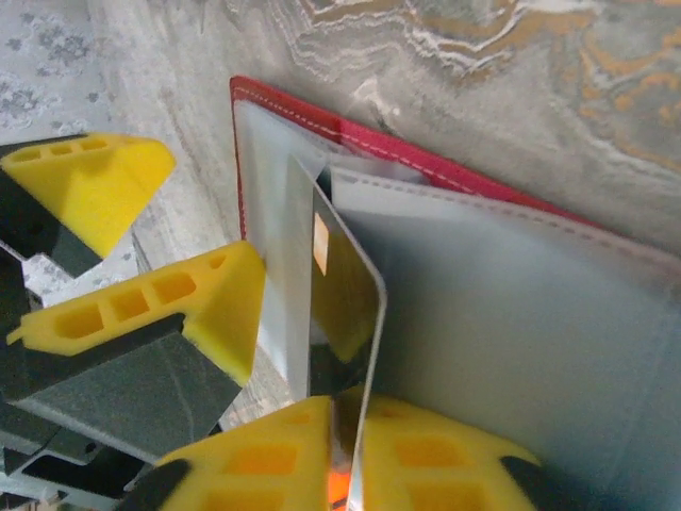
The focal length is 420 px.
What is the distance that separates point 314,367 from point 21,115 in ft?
1.86

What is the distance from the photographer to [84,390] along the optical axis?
0.09 meters

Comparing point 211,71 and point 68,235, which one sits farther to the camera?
point 68,235

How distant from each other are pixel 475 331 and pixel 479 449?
1.9 centimetres

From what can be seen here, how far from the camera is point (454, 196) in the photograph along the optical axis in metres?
0.07

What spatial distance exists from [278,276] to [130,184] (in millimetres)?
105

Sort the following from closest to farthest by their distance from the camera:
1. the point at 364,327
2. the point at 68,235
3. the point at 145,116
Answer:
the point at 364,327
the point at 68,235
the point at 145,116

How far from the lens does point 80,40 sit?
49.0 cm

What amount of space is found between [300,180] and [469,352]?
0.06m

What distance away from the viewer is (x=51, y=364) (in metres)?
0.09

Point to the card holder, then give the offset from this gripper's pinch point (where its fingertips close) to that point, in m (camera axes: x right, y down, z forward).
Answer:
(447, 170), offset (0.017, -0.050, -0.023)

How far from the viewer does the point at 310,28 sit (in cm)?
9.7

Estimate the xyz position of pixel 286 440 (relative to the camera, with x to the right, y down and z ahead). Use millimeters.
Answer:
(-9, 32, 71)

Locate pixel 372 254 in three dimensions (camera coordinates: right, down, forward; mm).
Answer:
(6, 0, 81)

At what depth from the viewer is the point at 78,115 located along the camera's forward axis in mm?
523

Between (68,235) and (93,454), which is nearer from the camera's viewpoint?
(93,454)

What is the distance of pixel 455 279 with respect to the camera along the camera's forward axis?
0.07m

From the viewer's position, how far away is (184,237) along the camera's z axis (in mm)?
281

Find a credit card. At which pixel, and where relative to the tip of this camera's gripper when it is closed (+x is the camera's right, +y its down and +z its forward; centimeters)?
(346,309), offset (0.0, -2.5, -0.8)
